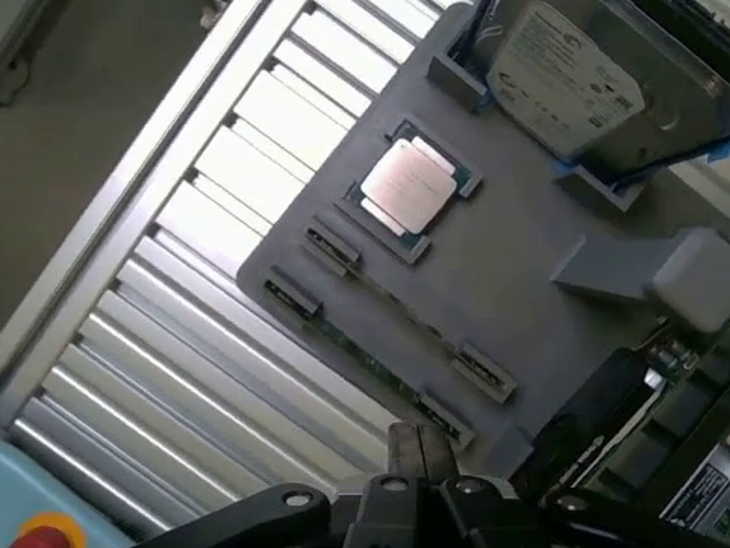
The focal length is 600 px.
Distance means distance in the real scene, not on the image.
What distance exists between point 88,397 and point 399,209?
0.727 ft

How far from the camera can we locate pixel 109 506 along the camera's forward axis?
14.38 inches

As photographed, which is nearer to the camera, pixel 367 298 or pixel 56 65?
pixel 367 298

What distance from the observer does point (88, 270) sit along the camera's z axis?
36.1cm

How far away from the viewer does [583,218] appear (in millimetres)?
339

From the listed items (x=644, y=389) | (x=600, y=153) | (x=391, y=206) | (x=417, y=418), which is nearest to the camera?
(x=644, y=389)

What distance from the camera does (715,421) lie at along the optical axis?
1.092ft

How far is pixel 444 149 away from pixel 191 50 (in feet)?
3.308

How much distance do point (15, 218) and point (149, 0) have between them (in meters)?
0.518

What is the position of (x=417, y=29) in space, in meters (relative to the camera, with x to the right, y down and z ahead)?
(0.030, -0.142, 0.346)

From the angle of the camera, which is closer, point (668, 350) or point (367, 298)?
point (668, 350)

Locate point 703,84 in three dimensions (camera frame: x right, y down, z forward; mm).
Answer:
(111, -62, 194)

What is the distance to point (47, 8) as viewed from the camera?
1.191 meters

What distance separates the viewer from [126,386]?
36.3 cm

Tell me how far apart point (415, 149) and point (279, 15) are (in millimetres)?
117

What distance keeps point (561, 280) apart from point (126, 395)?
0.874 feet

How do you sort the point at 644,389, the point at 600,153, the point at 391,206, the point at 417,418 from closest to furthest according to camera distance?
the point at 644,389 < the point at 600,153 < the point at 391,206 < the point at 417,418

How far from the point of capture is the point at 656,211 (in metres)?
0.338

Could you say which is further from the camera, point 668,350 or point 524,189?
point 524,189

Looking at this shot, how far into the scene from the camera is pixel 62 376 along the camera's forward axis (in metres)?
0.364

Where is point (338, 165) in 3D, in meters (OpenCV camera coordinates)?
(-0.015, -0.062, 0.343)

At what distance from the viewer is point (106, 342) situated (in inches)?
14.25

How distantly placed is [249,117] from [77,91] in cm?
102.4
